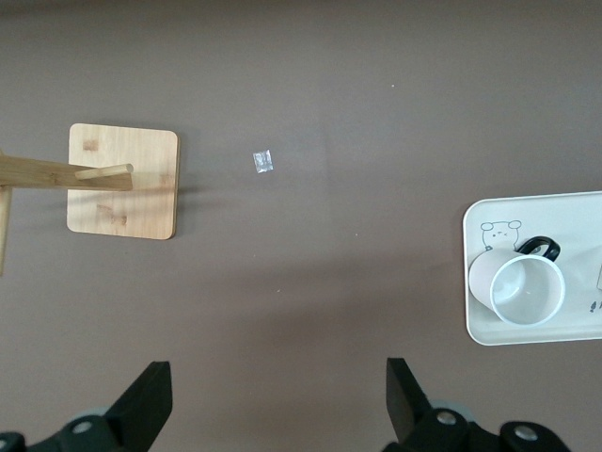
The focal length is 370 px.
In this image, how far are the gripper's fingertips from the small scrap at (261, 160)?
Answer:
410 mm.
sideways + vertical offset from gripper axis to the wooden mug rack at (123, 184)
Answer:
Left: 244 mm / up: 96 mm.
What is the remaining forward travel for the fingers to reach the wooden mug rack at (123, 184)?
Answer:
355 mm.
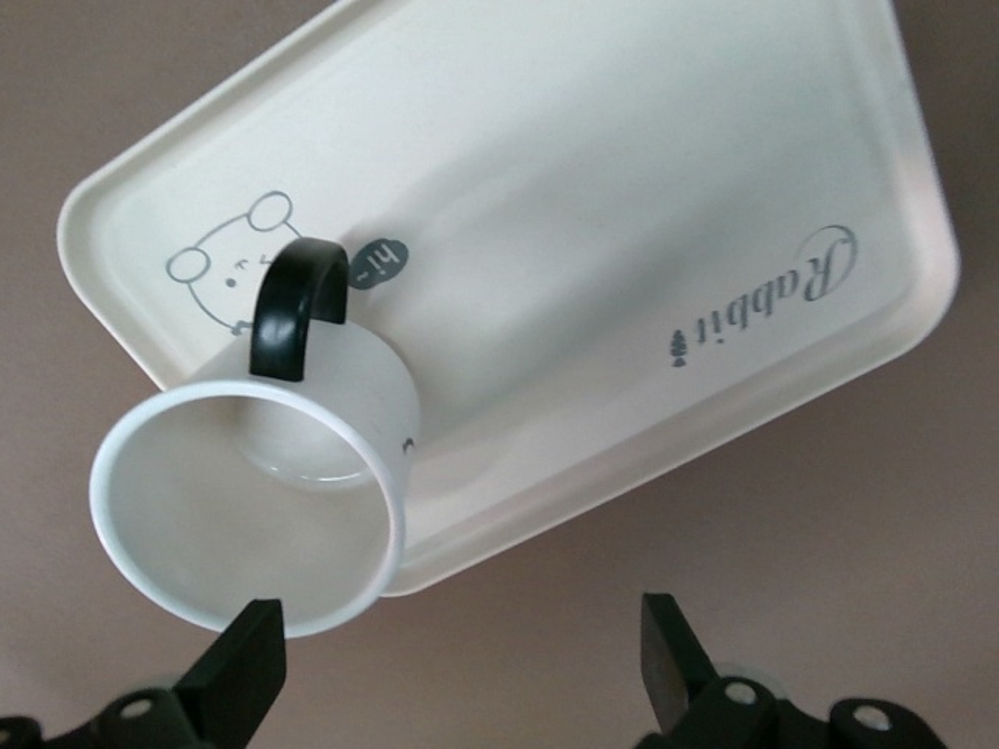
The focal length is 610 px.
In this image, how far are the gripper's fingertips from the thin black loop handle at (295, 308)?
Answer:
98 mm.
